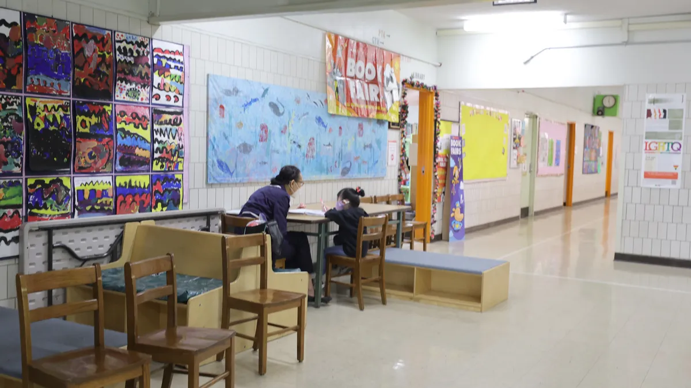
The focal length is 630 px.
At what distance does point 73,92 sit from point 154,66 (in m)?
0.78

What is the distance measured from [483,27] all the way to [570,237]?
3.95 m

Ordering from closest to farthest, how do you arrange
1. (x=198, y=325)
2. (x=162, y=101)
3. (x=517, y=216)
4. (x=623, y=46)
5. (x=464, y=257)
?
1. (x=198, y=325)
2. (x=162, y=101)
3. (x=464, y=257)
4. (x=623, y=46)
5. (x=517, y=216)

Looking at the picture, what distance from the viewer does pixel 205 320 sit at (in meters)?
4.04

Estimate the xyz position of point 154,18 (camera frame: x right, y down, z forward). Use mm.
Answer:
(-1530, -1413, 5027)

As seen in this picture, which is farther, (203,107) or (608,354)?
(203,107)

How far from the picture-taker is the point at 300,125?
680 cm

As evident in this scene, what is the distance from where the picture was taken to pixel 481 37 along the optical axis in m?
9.28

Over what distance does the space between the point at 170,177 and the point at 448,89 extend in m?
5.54

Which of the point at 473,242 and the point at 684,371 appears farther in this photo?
the point at 473,242

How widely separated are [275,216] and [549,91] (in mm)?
10293

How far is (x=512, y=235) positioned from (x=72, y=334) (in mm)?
8419

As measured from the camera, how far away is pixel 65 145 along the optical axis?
444 cm

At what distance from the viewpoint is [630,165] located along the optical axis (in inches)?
333

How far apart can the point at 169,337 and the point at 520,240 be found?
775 centimetres

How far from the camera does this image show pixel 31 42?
4176mm

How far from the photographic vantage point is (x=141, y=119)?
501 cm

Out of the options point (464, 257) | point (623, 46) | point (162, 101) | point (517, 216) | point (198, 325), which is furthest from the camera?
point (517, 216)

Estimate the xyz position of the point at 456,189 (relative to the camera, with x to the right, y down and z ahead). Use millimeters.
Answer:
(1715, -71, 9703)

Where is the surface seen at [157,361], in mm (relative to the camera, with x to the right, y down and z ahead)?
(-931, 833, 3105)

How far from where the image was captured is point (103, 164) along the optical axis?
4742 millimetres

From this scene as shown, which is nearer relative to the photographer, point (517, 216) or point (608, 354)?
point (608, 354)

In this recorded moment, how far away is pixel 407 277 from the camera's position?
636 cm
